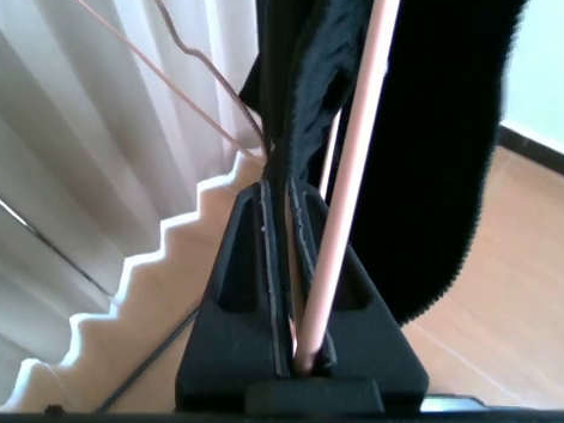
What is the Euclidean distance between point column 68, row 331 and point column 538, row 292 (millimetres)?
approximately 1535 millimetres
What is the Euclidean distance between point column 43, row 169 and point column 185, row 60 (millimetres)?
approximately 482 millimetres
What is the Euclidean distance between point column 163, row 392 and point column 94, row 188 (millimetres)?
approximately 639 millimetres
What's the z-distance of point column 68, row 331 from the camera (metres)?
approximately 1.247 metres
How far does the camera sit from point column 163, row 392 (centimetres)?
approximately 114.7 centimetres
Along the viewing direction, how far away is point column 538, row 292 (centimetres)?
approximately 131.7 centimetres
